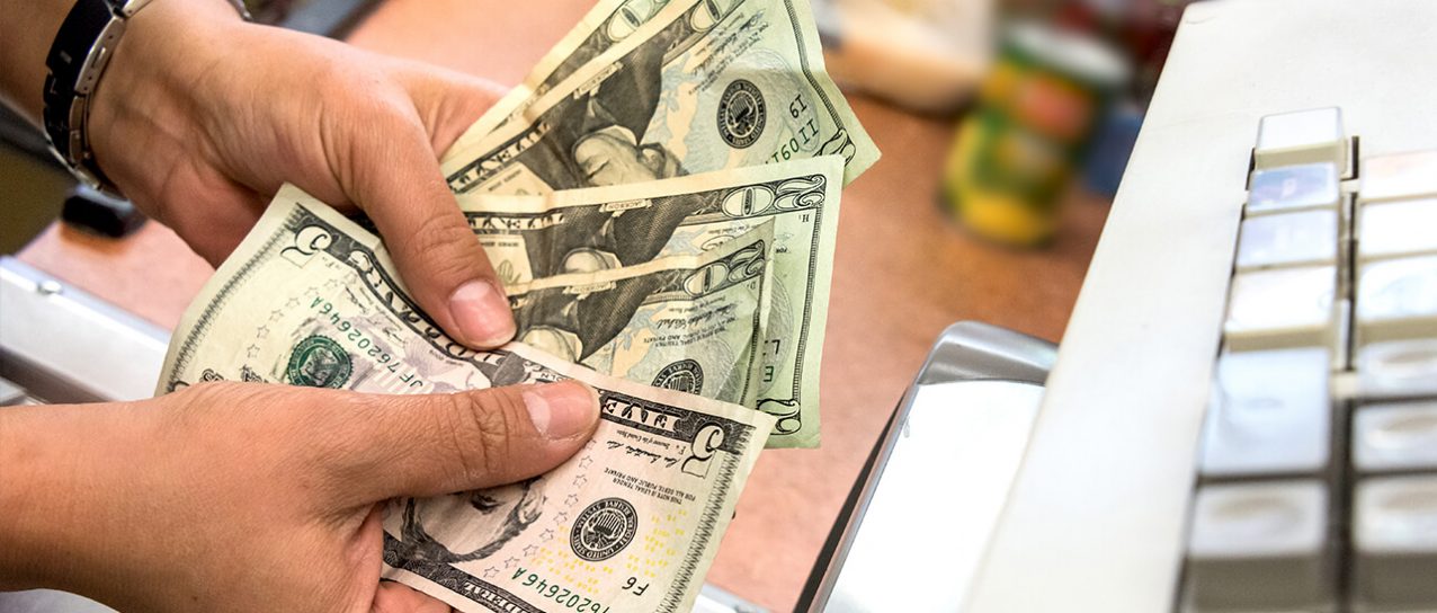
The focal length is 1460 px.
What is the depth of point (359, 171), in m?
0.41
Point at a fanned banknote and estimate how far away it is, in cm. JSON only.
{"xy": [694, 232], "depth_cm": 40.3}
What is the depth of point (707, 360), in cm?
38.3
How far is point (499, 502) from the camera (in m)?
0.38
